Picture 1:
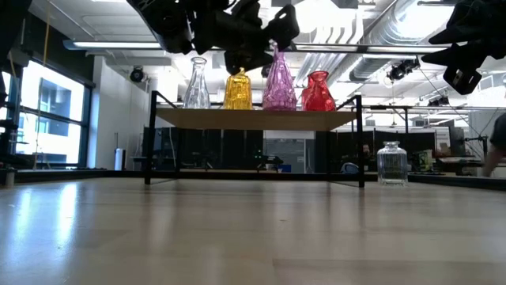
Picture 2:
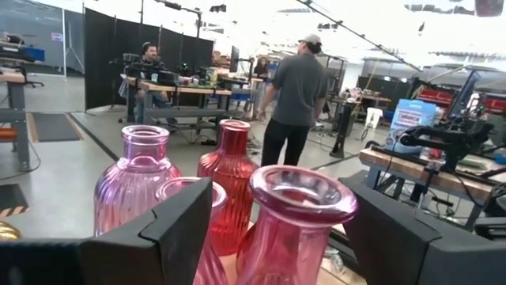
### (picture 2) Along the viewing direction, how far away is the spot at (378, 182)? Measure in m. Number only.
1.44

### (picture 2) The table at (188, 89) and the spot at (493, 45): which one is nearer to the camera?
table at (188, 89)

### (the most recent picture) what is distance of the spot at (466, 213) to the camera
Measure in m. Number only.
2.25

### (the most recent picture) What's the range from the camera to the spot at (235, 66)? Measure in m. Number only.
4.05

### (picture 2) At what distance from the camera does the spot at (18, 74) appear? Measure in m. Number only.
2.05

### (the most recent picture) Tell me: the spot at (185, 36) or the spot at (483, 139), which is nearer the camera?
spot at (483, 139)

